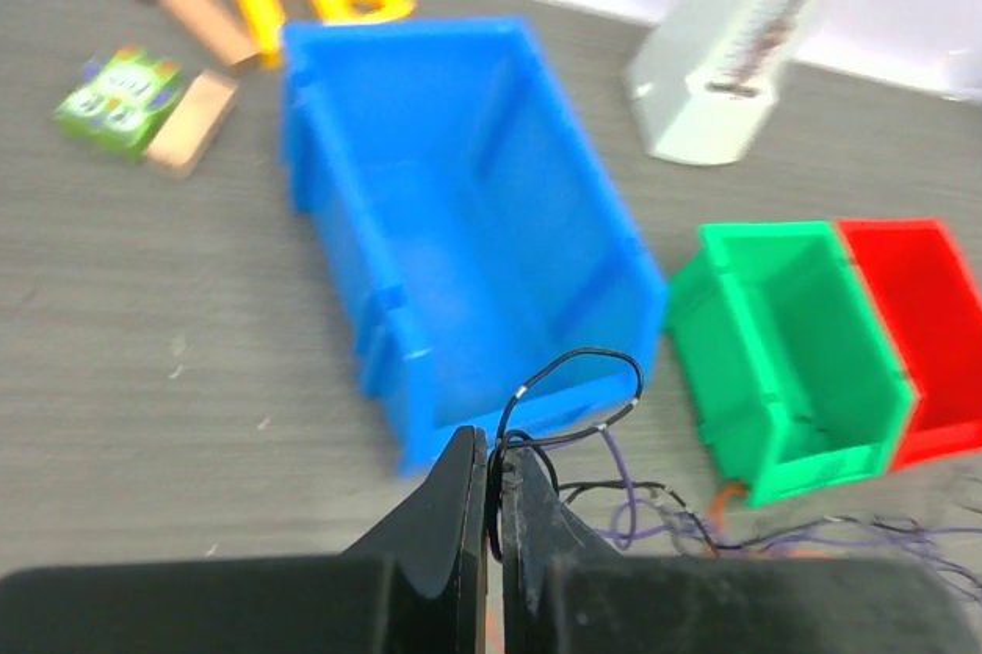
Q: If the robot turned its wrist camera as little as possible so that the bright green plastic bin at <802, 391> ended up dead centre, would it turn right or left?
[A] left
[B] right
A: B
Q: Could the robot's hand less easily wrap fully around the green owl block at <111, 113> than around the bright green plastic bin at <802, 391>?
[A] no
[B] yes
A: A
